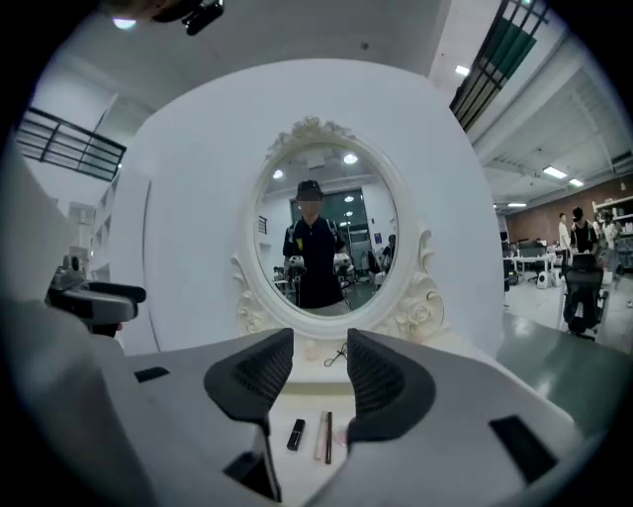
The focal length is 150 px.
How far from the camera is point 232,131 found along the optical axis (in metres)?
0.570

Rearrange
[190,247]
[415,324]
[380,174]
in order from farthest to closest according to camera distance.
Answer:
[190,247] > [380,174] > [415,324]

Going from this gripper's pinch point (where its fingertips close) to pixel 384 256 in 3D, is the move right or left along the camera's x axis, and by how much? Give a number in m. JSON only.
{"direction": "right", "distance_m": 0.216}

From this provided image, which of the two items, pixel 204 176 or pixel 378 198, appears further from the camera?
pixel 204 176

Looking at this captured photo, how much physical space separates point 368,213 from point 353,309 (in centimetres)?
31.6

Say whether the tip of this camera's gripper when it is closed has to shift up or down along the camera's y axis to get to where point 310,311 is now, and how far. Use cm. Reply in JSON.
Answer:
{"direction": "down", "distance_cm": 13.5}

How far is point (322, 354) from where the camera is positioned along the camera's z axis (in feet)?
1.289

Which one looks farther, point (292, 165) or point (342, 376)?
point (292, 165)

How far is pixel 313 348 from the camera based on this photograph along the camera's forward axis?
1.286 ft

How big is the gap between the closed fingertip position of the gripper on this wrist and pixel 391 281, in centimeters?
37.5

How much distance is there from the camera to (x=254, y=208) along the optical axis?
19.48 inches

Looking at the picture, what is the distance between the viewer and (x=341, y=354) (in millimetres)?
381

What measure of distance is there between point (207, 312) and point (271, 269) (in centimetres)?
38.6

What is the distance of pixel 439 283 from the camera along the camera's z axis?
0.383 m

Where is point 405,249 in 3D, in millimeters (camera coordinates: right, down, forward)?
(253, -15, 404)

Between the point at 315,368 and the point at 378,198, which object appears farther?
the point at 378,198

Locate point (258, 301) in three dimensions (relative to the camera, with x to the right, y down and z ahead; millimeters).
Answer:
(-194, 154, 455)

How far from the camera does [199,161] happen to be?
604 mm

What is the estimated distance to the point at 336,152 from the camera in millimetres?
466

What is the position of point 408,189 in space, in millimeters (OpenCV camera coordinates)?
(280, -200, 402)

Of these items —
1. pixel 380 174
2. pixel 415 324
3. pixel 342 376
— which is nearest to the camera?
pixel 342 376

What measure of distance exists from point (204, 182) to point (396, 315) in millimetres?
958

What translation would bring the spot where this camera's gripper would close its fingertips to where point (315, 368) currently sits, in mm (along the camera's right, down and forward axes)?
(-2, 249, 232)

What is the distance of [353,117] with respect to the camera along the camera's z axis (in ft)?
1.531

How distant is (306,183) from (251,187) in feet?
0.642

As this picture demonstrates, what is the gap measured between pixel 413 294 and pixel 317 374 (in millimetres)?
338

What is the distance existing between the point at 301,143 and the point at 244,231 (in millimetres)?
368
